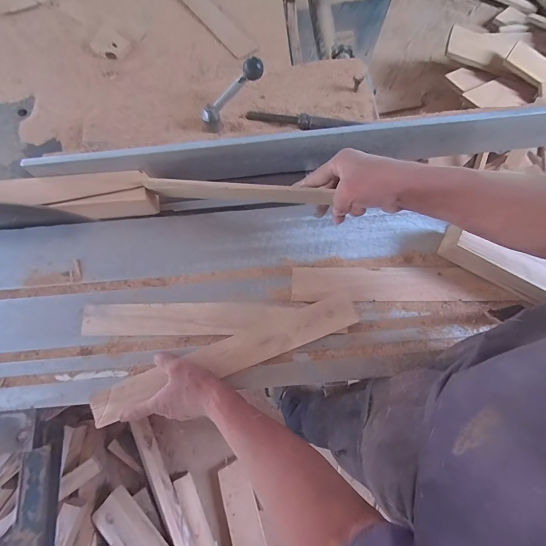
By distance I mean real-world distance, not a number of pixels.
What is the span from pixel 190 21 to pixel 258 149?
0.42m

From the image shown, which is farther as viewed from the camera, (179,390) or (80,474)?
(80,474)

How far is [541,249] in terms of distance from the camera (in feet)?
1.10

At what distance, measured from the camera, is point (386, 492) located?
0.44m

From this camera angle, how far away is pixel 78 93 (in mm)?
639

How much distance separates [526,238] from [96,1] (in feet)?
3.11

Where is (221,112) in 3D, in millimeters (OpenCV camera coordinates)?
(-90, -282, 556)

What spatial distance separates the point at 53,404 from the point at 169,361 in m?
0.20

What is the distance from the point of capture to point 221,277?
1.747ft

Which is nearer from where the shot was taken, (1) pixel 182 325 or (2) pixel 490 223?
(2) pixel 490 223

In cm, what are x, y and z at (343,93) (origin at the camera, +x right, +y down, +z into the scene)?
(12.6, -32.0, 56.6)

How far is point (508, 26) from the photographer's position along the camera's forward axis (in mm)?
1648

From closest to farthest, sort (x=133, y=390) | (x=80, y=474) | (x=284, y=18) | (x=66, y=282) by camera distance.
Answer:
1. (x=133, y=390)
2. (x=66, y=282)
3. (x=284, y=18)
4. (x=80, y=474)

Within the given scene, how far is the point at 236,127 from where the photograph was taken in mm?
545

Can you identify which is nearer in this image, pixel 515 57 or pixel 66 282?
pixel 66 282

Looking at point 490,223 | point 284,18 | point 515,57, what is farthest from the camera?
point 515,57

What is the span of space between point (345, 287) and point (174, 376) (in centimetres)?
29.5

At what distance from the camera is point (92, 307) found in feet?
1.72

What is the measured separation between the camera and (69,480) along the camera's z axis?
1.10 metres

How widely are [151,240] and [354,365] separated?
0.41m

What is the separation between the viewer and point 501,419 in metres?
0.24

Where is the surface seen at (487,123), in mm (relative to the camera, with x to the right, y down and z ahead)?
(340, -236, 501)

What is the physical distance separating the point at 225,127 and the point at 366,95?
0.26m
